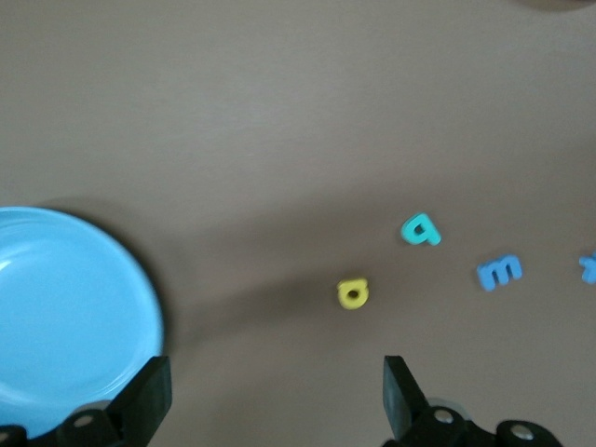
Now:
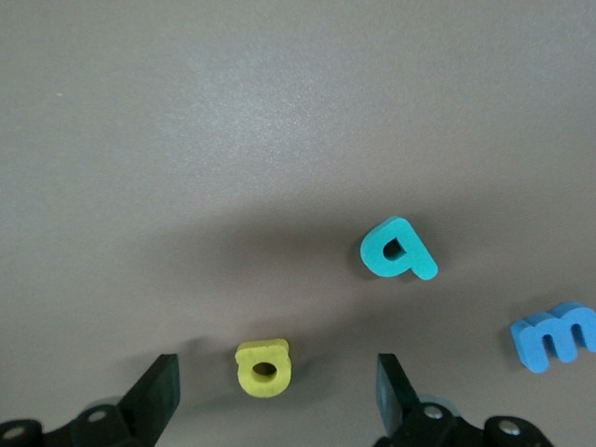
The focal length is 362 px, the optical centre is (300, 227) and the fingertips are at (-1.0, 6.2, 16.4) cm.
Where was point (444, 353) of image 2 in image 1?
[444, 283]
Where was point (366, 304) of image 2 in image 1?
[405, 259]
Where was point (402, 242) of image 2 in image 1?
[423, 225]
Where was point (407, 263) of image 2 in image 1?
[425, 236]
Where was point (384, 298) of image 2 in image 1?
[414, 255]
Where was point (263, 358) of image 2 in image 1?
[352, 288]
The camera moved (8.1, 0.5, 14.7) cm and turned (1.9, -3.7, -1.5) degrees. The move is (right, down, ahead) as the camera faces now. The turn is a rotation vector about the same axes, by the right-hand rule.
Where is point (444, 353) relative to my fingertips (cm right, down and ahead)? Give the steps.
In image 1: (444, 283)
Lens distortion: small
With the camera's turn undone = (444, 283) rotated by (-1.9, 3.7, 1.5) degrees = (471, 301)
Shift in y = 301 - 353 = -52 px
Pixels from centre = 301 - 227 = 74 px
Depth = (focal length · move down - pixels from centre · move ahead) / shift = (362 · 0.5 - 74 · 14.7) / (-52) = (181 - 1087.8) / (-52) = -906.8 / (-52) = 17.4 cm
Right of the camera = (x - centre x) · depth / focal length = (444 - 300) · 17.4 / 362 = 6.9 cm
Down from the camera = (y - centre y) · depth / focal length = (353 - 227) · 17.4 / 362 = 6.1 cm
Offset = (right, down, depth) - fingertips = (6.9, 6.1, 17.4) - (-1.0, 6.2, 16.4) = (7.9, -0.1, 1.0) cm
Is that point where the fingertips would close? no
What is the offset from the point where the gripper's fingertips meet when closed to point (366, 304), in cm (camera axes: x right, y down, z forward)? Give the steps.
In image 1: (405, 259)
Lens distortion: small
With the camera's turn undone = (405, 259) rotated by (-1.9, 3.7, 1.5) degrees = (430, 275)
Shift in x = 430 - 366 = 64 px
Pixels from centre = 430 - 300 = 130 px
Depth = (focal length · move right - pixels from centre · move ahead) / shift = (362 · 8.1 - 130 · 14.7) / 64 = (2932.2 - 1911) / 64 = 1021.2 / 64 = 16.0 cm
Right of the camera = (x - centre x) · depth / focal length = (366 - 300) · 16.0 / 362 = 2.9 cm
Down from the camera = (y - centre y) · depth / focal length = (304 - 227) · 16.0 / 362 = 3.4 cm
Offset = (right, down, depth) - fingertips = (2.9, 3.4, 16.0) - (-1.0, 6.2, 16.4) = (3.9, -2.8, -0.4) cm
Is that point where the fingertips would close? no
